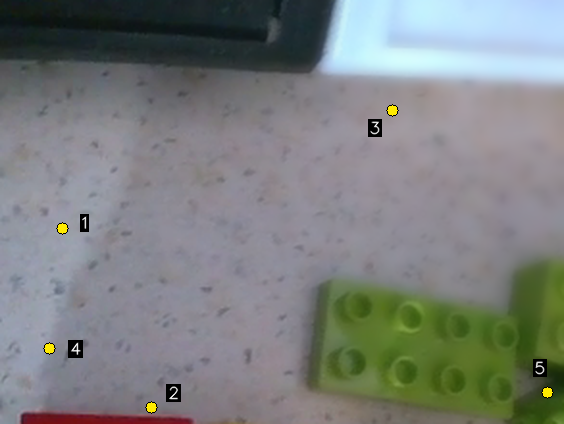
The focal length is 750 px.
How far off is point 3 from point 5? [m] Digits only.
0.101
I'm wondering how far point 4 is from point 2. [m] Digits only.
0.031
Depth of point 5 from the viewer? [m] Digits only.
0.223
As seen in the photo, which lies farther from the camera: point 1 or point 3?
point 3
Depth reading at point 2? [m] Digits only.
0.196
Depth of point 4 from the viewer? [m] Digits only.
0.192
